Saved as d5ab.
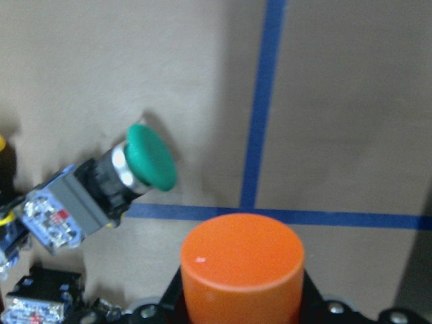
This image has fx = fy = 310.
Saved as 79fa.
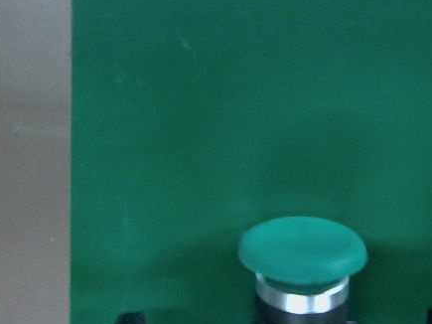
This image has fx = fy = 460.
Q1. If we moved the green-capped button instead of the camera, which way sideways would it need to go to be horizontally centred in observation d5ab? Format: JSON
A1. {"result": "right"}

